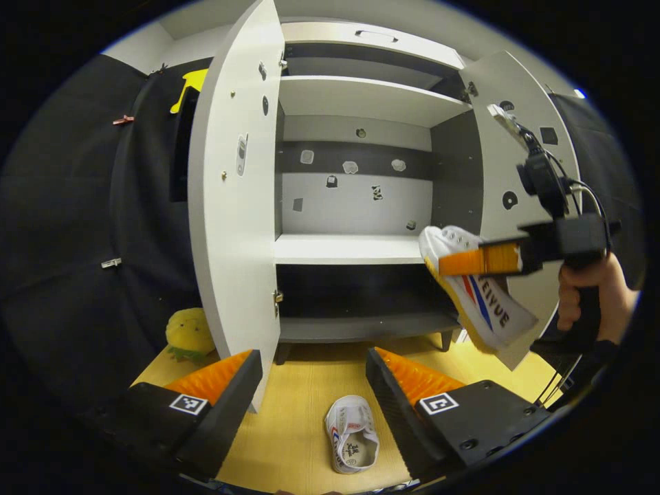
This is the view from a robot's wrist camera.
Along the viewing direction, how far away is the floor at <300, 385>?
about 40 centimetres
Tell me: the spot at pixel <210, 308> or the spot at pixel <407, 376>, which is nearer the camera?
the spot at pixel <407, 376>
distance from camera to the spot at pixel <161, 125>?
about 58 centimetres
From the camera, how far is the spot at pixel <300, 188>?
about 64 centimetres
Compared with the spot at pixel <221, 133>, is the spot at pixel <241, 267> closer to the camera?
no
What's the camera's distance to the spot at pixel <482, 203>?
about 41 centimetres
